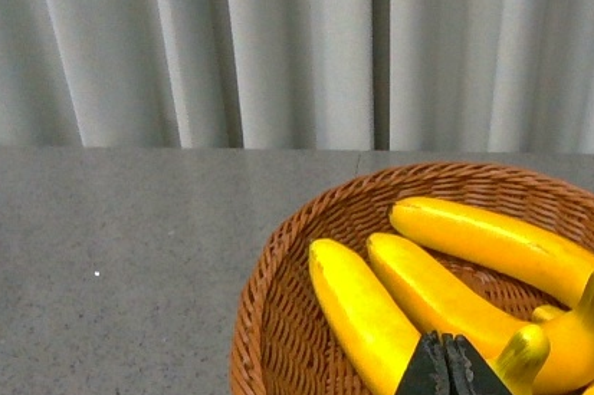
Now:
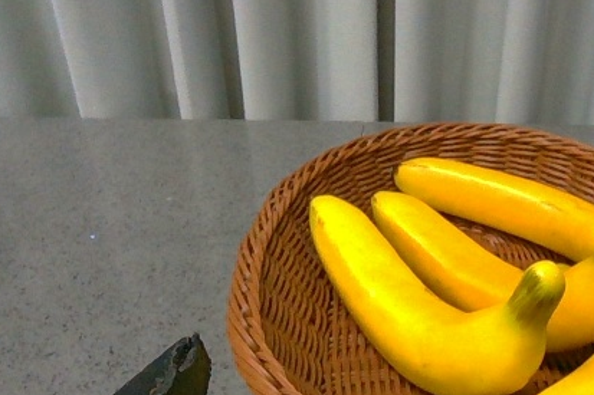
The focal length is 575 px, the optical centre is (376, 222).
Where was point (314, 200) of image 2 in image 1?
[312, 243]
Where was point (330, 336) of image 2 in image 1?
[327, 379]
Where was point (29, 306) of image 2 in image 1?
[37, 346]
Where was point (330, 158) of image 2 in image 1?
[326, 200]
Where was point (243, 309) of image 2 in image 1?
[245, 360]
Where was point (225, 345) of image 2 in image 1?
[226, 388]
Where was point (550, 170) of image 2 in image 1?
[538, 209]
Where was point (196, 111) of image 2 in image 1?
[195, 139]
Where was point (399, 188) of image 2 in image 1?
[393, 227]
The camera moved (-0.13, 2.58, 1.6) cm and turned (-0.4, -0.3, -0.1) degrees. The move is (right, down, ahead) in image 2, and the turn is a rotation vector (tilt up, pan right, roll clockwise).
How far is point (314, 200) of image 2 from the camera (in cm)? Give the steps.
Same point in image 1: (312, 243)
Lens distortion: small
Corrected for the turn = (312, 243) rotated by (0.4, 0.3, 0.1) degrees = (315, 239)
Shift in y = 239 − 200 = 39 px
Pixels from centre = 239 − 222 = 17 px
Depth = (focal length × move down − pixels from centre × move ahead) ÷ shift = (575 × 2.58 − 17 × 1.6) ÷ 39 = (1483.5 − 27.2) ÷ 39 = 1456.3 ÷ 39 = 37.3 cm
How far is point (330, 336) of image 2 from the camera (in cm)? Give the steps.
Same point in image 1: (327, 379)
Lens distortion: small
Corrected for the turn = (327, 379) rotated by (0.4, 0.3, 0.1) degrees = (330, 375)
Shift in y = 375 − 336 = 39 px
Pixels from centre = 375 − 222 = 153 px
Depth = (focal length × move down − pixels from centre × move ahead) ÷ shift = (575 × 2.58 − 153 × 1.6) ÷ 39 = (1483.5 − 244.8) ÷ 39 = 1238.7 ÷ 39 = 31.8 cm
